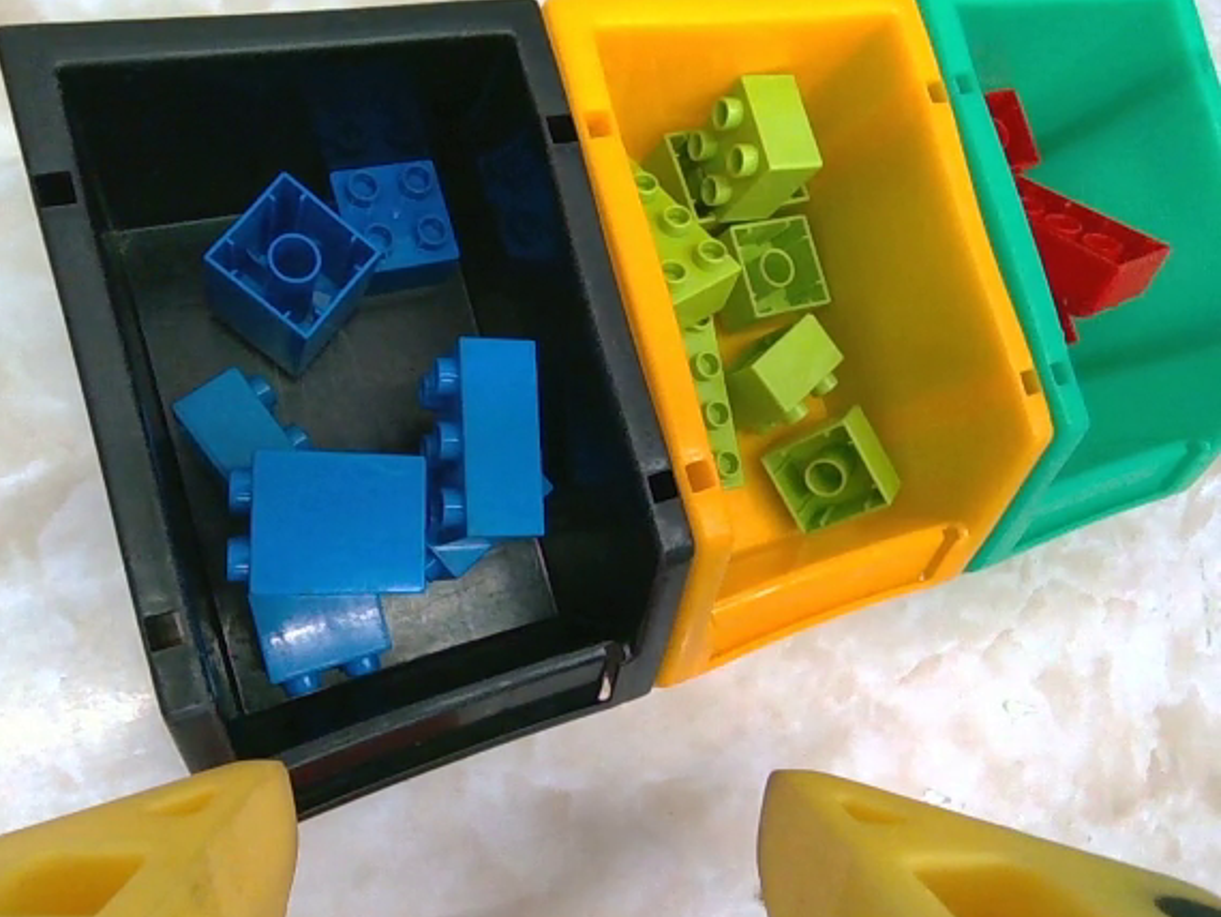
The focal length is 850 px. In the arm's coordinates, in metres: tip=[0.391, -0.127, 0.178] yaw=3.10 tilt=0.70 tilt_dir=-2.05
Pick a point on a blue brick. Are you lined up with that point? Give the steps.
Blue brick: at (290, 268)
Spot straight below the gripper: (360, 721)
Offset right in the picture ≈ -0.023 m
Offset up in the picture ≈ 0.114 m
Picture right, in the arm's axes = (cos(yaw), sin(yaw)) = (cos(3.10), sin(3.10)) = (-0.999, 0.042)
Picture up, in the arm's axes = (-sin(yaw), cos(yaw)) = (-0.042, -0.999)
Move = offset right × picture right + offset up × picture up = -0.023 × (-0.999, 0.042) + 0.114 × (-0.042, -0.999) = (0.018, -0.115) m
Target = tip + move = (0.391, -0.127) + (0.018, -0.115) = (0.409, -0.242) m
Distance to move = √(0.018² + (-0.115)²) = 0.116 m
Lined up (within 0.02 m)? 0.116 ≥ 0.02, so no
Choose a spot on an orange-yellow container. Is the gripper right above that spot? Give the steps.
Orange-yellow container: at (924, 324)
Spot straight below the gripper: (360, 721)
Offset right in the picture ≈ 0.165 m
Offset up in the picture ≈ 0.118 m
Picture right, in the arm's axes = (cos(yaw), sin(yaw)) = (cos(3.10), sin(3.10)) = (-0.999, 0.042)
Picture up, in the arm's axes = (-sin(yaw), cos(yaw)) = (-0.042, -0.999)
Move = offset right × picture right + offset up × picture up = 0.165 × (-0.999, 0.042) + 0.118 × (-0.042, -0.999) = (-0.170, -0.111) m
Target = tip + move = (0.391, -0.127) + (-0.170, -0.111) = (0.221, -0.238) m
Distance to move = √((-0.170)² + (-0.111)²) = 0.203 m
Lined up (within 0.02 m)? 0.203 ≥ 0.02, so no
